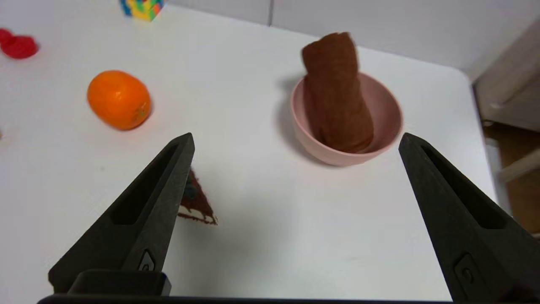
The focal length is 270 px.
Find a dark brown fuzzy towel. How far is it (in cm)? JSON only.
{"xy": [340, 119], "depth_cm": 34.6}
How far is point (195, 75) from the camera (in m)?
0.465
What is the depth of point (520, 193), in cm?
124.6
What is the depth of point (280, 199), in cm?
35.9
